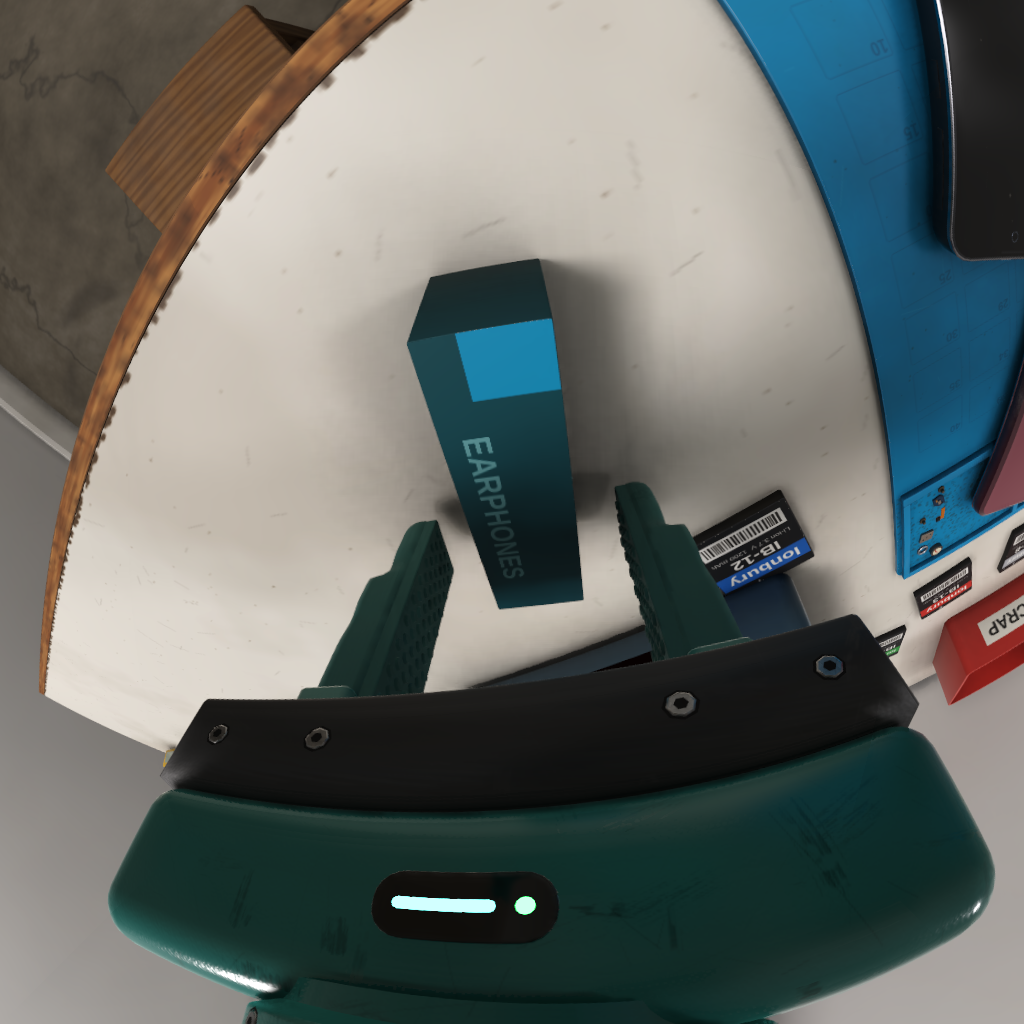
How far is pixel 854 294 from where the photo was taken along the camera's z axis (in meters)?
0.10

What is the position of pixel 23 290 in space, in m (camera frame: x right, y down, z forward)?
(-1.188, -0.539, 0.670)

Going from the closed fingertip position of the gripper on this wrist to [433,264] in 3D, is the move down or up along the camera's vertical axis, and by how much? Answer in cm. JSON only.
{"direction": "up", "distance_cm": 6.3}

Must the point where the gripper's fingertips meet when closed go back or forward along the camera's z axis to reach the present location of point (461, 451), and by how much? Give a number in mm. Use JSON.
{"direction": "back", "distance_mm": 52}

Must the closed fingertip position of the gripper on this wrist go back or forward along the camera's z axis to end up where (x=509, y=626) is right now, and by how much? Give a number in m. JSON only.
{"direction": "forward", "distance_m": 0.071}

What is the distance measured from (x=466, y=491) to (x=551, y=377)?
34mm

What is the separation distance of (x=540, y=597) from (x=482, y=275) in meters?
0.09

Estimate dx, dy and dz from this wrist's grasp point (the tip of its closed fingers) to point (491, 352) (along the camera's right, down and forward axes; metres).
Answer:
(-0.009, -0.034, -0.069)

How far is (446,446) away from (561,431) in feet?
0.08

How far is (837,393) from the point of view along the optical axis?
12.7cm

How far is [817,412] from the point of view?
133 millimetres

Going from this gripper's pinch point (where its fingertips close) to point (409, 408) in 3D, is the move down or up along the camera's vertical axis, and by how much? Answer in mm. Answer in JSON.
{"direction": "up", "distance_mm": 35}

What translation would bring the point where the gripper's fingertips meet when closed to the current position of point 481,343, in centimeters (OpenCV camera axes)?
(-1.1, -3.5, -7.0)

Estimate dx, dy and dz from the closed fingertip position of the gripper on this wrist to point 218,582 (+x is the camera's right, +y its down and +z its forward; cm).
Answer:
(-14.2, 2.7, 4.5)

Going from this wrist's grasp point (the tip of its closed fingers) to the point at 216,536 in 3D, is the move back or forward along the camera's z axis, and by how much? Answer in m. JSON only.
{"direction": "forward", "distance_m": 0.020}

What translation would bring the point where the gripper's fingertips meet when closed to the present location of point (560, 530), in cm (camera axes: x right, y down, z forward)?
(0.6, -0.1, -3.2)

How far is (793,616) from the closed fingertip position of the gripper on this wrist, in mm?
118

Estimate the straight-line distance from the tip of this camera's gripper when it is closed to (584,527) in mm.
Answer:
28

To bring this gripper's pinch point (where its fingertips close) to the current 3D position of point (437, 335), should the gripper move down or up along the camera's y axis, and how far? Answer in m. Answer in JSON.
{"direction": "up", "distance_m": 0.037}

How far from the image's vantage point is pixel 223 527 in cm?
16.9
